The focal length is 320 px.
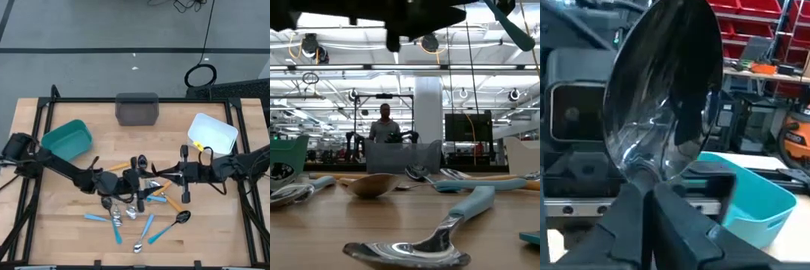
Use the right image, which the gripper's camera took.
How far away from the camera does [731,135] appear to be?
3.02 metres

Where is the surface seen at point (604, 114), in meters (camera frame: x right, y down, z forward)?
(-0.024, -0.007, 0.105)

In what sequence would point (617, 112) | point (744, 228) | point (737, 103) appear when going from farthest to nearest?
1. point (737, 103)
2. point (744, 228)
3. point (617, 112)

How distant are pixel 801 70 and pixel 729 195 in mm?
3227

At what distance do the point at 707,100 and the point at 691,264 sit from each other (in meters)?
0.07

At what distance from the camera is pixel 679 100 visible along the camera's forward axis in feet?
0.38

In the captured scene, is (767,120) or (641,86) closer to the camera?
(641,86)

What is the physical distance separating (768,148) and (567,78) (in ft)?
10.37

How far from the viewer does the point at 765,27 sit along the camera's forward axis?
439.3 cm

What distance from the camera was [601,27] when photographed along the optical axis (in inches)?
8.63

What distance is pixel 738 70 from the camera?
3.10 meters

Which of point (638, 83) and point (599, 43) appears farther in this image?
point (599, 43)

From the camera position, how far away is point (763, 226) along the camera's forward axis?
18.37 inches

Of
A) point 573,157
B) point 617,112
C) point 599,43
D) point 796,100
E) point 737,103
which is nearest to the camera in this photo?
point 617,112

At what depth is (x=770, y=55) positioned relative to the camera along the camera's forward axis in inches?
169.84

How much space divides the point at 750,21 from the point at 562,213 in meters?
4.54

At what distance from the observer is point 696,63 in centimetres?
11.5

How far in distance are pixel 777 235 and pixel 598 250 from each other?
0.51m

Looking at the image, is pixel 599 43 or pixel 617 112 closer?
pixel 617 112

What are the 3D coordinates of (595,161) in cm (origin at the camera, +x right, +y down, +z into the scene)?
(-4.7, 1.6, 18.4)

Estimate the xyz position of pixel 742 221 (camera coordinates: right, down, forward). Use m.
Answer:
(0.089, 0.118, 0.456)

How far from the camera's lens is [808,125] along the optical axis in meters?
3.07

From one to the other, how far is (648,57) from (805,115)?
10.614 feet
